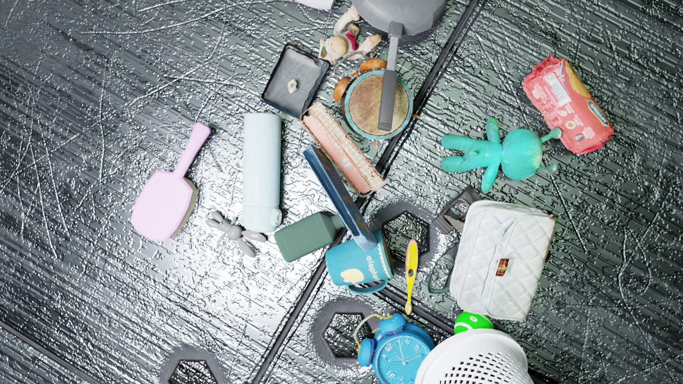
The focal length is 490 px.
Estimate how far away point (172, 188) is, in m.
0.867
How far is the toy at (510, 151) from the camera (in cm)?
82.8
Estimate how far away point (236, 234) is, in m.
0.873
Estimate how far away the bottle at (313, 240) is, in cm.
85.9
